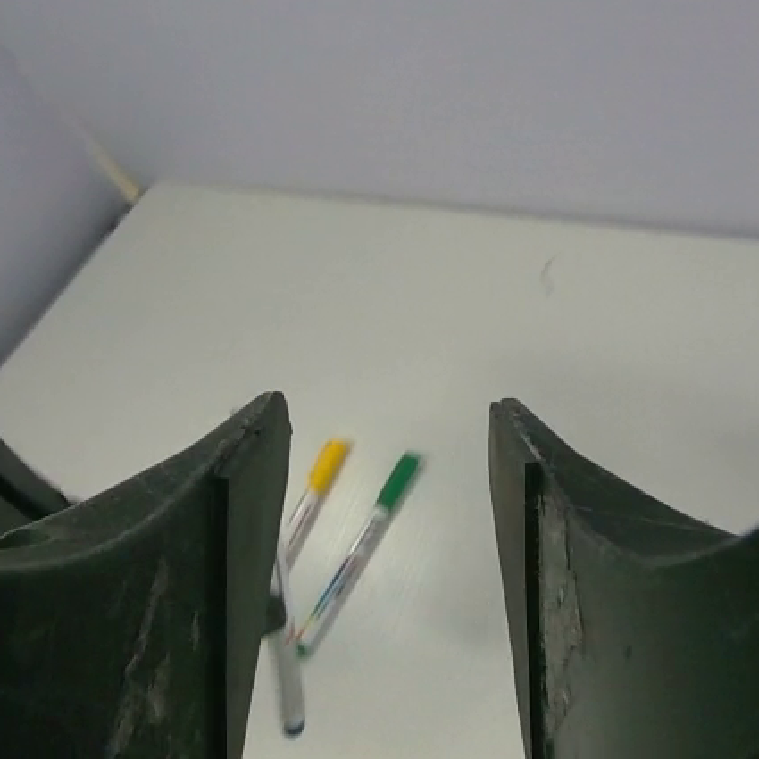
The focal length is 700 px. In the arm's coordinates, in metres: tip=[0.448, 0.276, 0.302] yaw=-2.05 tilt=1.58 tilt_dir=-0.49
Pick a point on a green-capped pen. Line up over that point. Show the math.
Green-capped pen: at (406, 468)
Going straight down, the gripper lands at: (578, 701)
Error right in the image ≈ -0.091 m
Error up in the image ≈ 0.144 m
Image right, in the arm's axes = (cos(yaw), sin(yaw)) = (cos(-2.05), sin(-2.05)) = (-0.461, -0.887)
Image up, in the arm's axes = (-sin(yaw), cos(yaw)) = (0.887, -0.461)
Move = error right × image right + error up × image up = -0.091 × (-0.461, -0.887) + 0.144 × (0.887, -0.461) = (0.170, 0.014) m
Target = tip + move = (0.448, 0.276) + (0.170, 0.014) = (0.618, 0.290) m
Length of the move = √(0.170² + 0.014²) = 0.171 m
Lined up already (within 0.02 m)? 0.171 ≥ 0.02, so no
